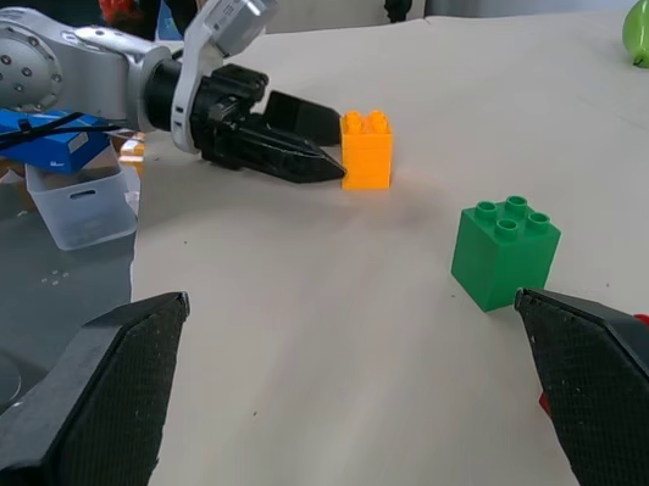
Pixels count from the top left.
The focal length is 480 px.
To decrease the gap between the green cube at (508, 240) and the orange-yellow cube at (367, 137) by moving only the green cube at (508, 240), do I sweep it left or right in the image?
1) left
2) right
1
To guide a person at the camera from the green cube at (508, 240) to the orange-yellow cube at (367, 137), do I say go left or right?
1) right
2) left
2
